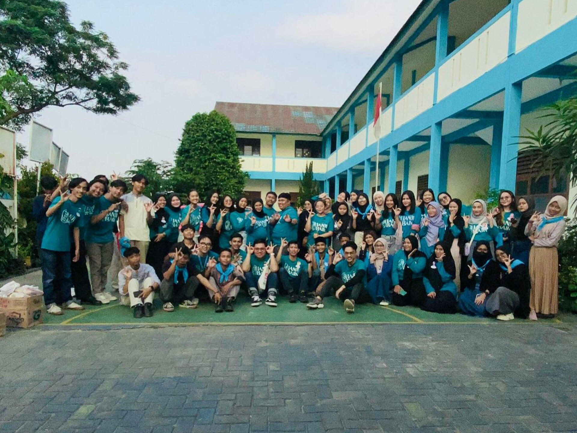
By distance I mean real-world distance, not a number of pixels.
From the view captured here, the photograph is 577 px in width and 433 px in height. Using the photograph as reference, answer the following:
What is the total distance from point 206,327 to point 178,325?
0.35 m

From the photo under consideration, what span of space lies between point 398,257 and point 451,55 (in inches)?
201

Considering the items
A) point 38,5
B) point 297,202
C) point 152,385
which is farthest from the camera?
point 297,202

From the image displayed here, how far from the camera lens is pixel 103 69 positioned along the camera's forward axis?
54.7 ft

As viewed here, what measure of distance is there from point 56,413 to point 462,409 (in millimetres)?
2913

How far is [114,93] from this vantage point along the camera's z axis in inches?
679

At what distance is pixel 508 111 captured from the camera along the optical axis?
21.7ft

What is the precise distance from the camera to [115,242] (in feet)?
24.4

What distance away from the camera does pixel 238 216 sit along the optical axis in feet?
22.1

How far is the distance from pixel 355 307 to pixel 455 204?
2.12 m

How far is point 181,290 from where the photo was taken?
581cm

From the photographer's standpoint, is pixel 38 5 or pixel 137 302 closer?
pixel 137 302

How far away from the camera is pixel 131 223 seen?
609 cm

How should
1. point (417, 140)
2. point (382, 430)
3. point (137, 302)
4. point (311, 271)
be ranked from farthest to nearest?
point (417, 140) > point (311, 271) > point (137, 302) > point (382, 430)

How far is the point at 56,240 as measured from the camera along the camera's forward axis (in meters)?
5.19

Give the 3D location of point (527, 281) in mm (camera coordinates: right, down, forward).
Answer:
(3189, 869, 5414)

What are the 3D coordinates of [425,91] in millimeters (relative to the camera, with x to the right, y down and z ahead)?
(3370, -3088, 10000)

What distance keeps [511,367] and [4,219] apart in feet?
27.1

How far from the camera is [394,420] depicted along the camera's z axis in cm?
281

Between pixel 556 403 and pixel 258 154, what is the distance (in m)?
22.4

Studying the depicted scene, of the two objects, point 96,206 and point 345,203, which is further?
point 345,203

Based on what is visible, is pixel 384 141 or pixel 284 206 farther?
pixel 384 141

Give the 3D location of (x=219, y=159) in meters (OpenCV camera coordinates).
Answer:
(-3.08, -2.54, 18.19)
